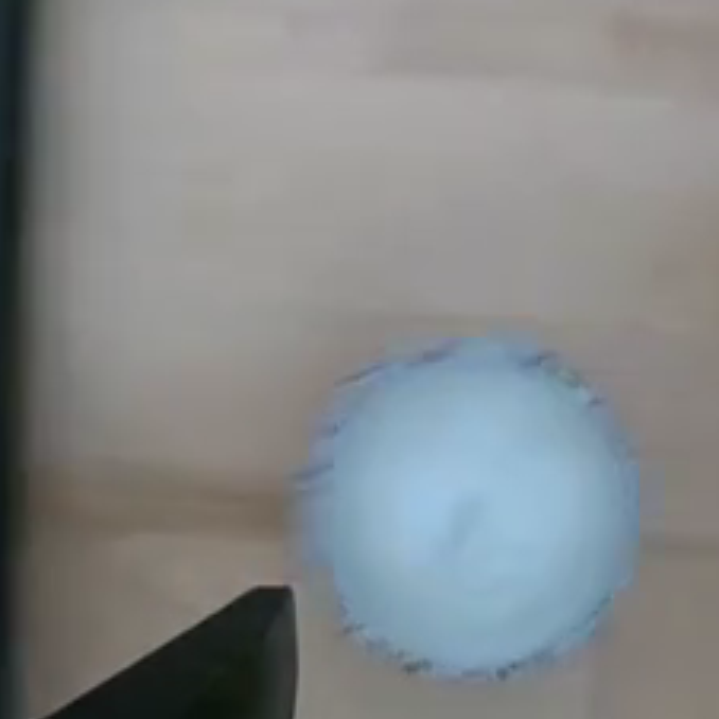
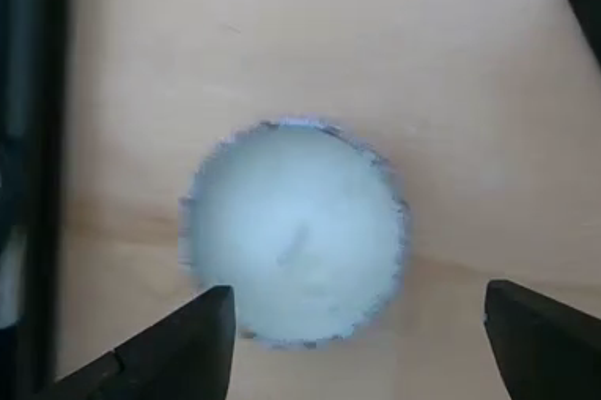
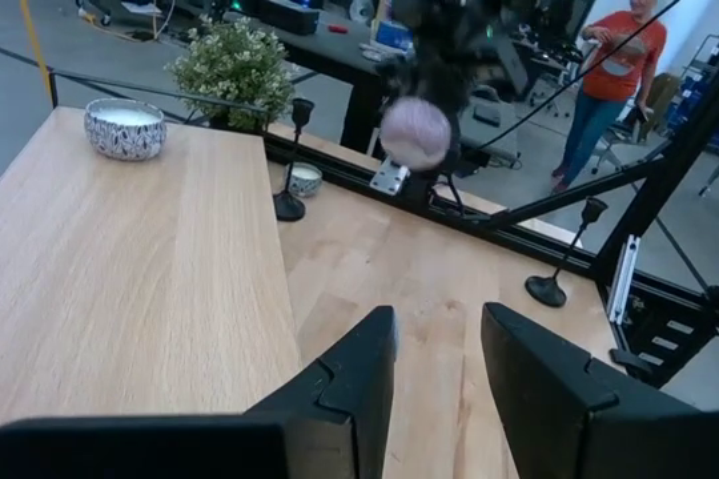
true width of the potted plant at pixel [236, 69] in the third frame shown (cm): 16
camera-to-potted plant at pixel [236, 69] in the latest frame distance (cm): 61
